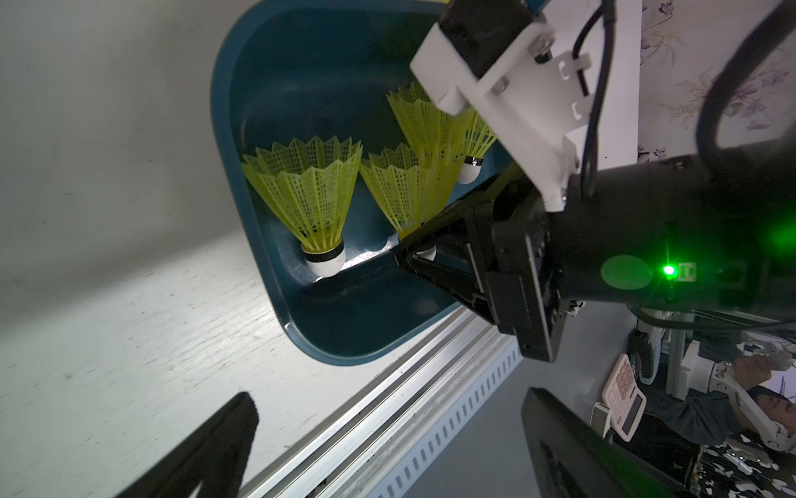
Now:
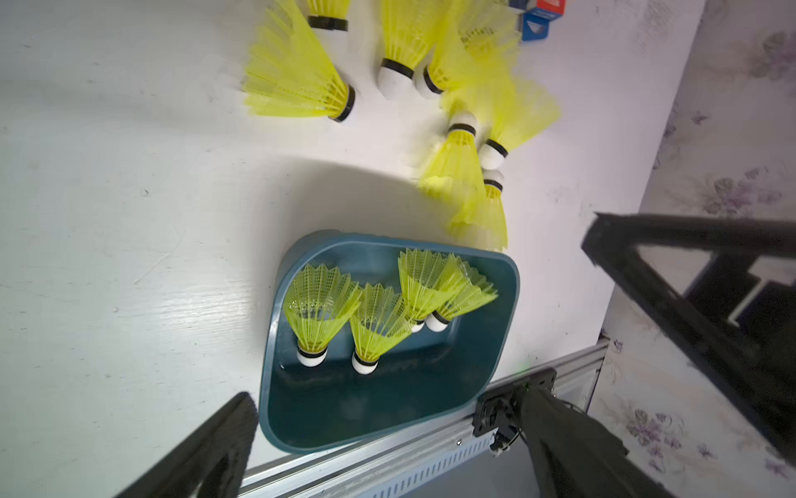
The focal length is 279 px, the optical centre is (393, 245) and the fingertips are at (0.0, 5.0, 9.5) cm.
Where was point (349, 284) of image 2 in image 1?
[339, 146]
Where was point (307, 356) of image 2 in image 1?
[322, 260]
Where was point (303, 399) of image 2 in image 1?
[344, 311]
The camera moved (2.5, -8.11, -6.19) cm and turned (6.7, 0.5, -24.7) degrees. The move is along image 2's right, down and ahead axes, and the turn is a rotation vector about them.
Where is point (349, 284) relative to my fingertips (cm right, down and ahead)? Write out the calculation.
Same point in image 1: (339, 146)
Lens distortion: small
Without the rotation = (339, 146) rotated by (-6.7, -0.5, 24.7) degrees = (377, 167)
Shift in y = 167 - 284 = -117 px
Pixels from centre = 167 - 245 = -78 px
Depth = (focal length × move down - pixels from centre × move ahead) / shift = (279 × (-8.11) - (-78) × (-6.19)) / (-117) = (-2262.69 - 482.82) / (-117) = -2745.51 / (-117) = 23.5 cm
Right of the camera ≈ -3.7 cm
Down from the camera ≈ 3.0 cm
From the fingertips = (right, down, depth) - fingertips = (-3.7, 3.0, 23.5) - (0.0, 5.0, 9.5) = (-3.7, -2.0, 14.0) cm
Between the fingers? no
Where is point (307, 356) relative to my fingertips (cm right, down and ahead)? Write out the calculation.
Same point in image 1: (322, 260)
Lens distortion: small
Without the rotation = (322, 260) rotated by (-6.7, -0.5, 24.7) degrees = (312, 260)
Shift in y = 260 - 356 = -96 px
Pixels from centre = 260 - 245 = 15 px
Depth = (focal length × move down - pixels from centre × move ahead) / shift = (279 × (-8.11) - 15 × (-6.19)) / (-96) = (-2262.69 - (-92.85)) / (-96) = -2169.84 / (-96) = 22.6 cm
Right of the camera ≈ -7.0 cm
Down from the camera ≈ 8.4 cm
From the fingertips = (right, down, depth) - fingertips = (-7.0, 8.4, 22.6) - (0.0, 5.0, 9.5) = (-7.0, 3.4, 13.1) cm
Between the fingers? no
